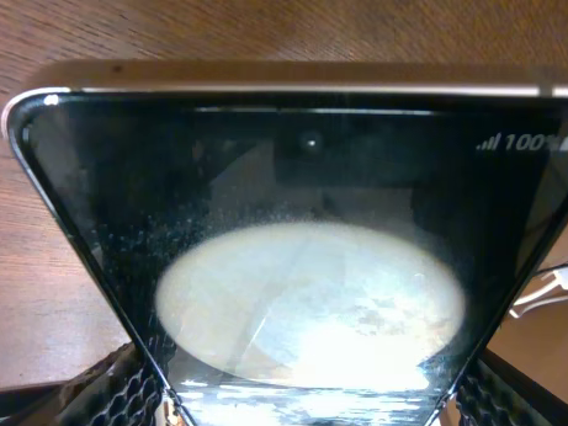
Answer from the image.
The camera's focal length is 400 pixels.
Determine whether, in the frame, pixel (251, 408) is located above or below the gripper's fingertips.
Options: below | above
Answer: below
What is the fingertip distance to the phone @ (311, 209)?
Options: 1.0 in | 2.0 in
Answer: 2.0 in
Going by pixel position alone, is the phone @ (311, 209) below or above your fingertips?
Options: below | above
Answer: above
